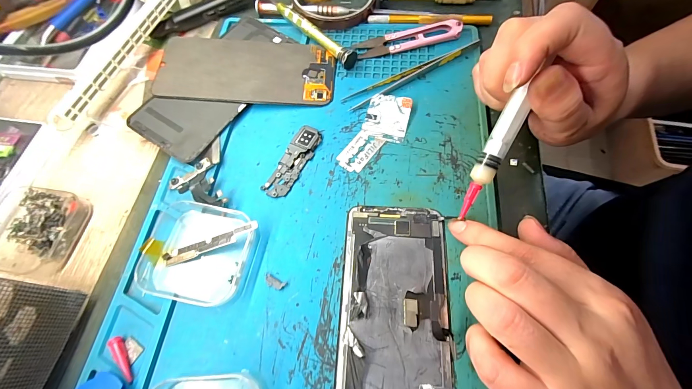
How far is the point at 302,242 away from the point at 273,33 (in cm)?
20.4

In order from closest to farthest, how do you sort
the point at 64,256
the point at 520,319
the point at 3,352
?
the point at 520,319
the point at 3,352
the point at 64,256

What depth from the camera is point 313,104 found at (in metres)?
0.256

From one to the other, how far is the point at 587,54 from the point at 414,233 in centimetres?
13.6

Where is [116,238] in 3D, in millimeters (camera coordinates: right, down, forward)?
(-170, 33, 222)

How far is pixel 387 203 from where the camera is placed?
217 mm

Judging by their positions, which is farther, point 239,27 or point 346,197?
point 239,27

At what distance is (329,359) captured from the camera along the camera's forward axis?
0.178m

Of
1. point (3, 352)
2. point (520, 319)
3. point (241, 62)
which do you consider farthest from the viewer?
point (241, 62)

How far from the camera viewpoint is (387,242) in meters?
0.202

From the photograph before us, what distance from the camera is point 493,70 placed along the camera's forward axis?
0.587 feet

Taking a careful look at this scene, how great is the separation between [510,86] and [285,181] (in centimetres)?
15.7

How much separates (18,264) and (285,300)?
0.201 m

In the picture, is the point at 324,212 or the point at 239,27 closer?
the point at 324,212

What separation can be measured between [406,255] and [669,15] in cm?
148.4

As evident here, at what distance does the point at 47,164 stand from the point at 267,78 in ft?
0.644

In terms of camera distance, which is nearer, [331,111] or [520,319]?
[520,319]

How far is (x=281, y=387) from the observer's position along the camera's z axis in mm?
174

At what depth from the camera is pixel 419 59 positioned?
27.3cm

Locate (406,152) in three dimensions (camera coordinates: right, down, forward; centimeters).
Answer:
(4.7, -3.3, 23.3)

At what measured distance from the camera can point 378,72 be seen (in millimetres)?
269

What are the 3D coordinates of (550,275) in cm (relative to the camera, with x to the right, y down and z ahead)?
(10.6, 4.2, 15.5)

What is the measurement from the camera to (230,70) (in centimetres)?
26.4
